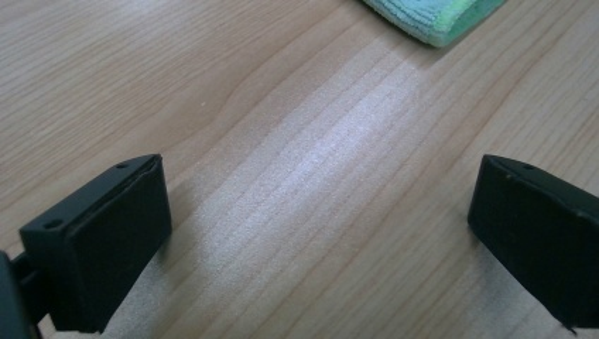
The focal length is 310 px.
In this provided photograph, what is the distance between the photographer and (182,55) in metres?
0.12

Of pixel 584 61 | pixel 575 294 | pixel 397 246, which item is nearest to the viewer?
pixel 575 294

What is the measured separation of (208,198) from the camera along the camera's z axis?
0.10 m

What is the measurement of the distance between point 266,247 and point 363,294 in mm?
32

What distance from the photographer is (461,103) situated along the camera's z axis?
0.11 metres

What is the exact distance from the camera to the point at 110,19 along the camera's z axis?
126 mm

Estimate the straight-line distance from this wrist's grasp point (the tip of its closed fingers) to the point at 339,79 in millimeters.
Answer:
41

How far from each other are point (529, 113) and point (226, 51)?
0.12m

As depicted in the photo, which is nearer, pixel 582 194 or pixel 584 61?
pixel 582 194

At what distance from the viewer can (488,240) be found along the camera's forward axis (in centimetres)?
8.0

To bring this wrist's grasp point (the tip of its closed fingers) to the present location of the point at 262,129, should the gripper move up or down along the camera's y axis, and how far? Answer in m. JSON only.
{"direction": "up", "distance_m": 0.021}

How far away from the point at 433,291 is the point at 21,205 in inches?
5.14

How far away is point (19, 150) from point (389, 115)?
12.9 cm

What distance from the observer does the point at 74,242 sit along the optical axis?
0.173ft

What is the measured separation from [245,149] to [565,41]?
137mm

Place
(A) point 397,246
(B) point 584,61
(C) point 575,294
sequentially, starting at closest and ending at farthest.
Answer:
1. (C) point 575,294
2. (A) point 397,246
3. (B) point 584,61

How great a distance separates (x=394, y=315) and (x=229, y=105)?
87 mm

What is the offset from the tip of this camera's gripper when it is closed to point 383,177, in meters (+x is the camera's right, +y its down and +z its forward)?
(0.018, -0.004, -0.010)

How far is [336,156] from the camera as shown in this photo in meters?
0.10

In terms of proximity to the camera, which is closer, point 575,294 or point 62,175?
point 575,294

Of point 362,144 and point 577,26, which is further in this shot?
point 577,26

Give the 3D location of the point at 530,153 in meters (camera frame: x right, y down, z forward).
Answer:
(0.081, -0.005, 0.106)

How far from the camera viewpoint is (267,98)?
0.11 meters

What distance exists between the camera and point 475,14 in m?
0.12

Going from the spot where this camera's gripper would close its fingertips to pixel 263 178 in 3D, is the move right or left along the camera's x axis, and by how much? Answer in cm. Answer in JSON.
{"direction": "left", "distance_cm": 2.2}

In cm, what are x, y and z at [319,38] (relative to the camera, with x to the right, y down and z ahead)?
(0.9, -5.3, 12.3)

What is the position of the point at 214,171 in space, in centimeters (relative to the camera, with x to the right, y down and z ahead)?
(-2.8, 0.1, 10.2)
